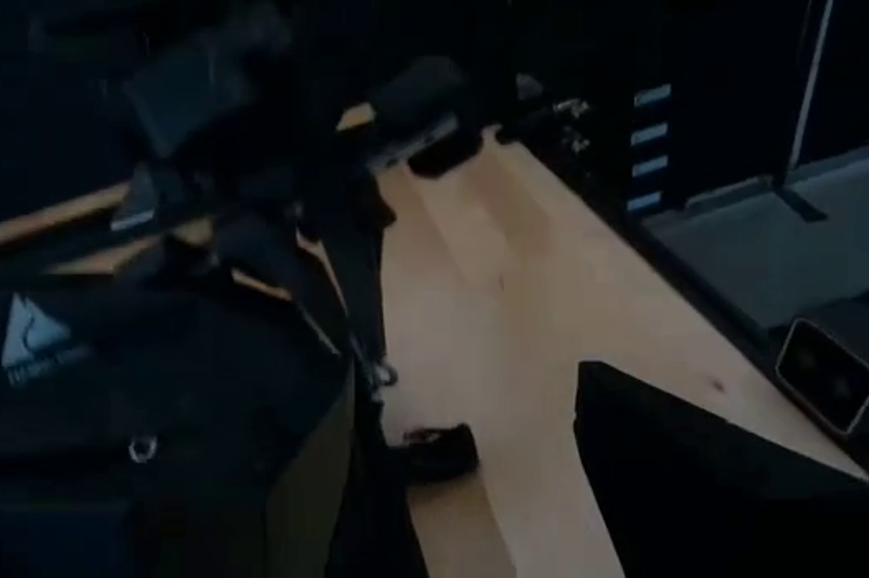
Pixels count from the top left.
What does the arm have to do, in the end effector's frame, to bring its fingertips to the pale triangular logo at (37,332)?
left: 7.3 inches; down: 2.1 inches; forward: 5.3 inches
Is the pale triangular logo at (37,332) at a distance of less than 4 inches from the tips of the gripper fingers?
no
